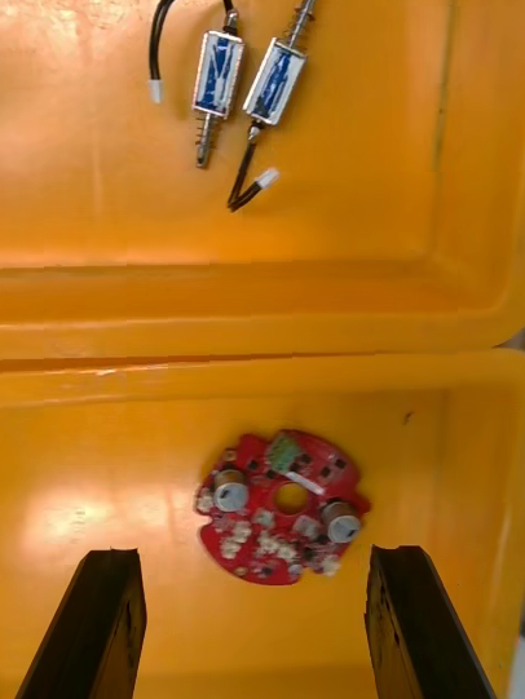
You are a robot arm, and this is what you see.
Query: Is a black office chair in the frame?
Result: no
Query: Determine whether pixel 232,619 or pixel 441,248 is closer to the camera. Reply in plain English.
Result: Pixel 232,619 and pixel 441,248 differ in depth, and the closer of them is pixel 441,248.
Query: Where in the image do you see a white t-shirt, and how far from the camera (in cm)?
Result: No white t-shirt in view, so I can't say.
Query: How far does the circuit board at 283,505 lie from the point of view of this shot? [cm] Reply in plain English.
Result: From the viewpoint of this photo, the circuit board at 283,505 is 28.2 cm away.
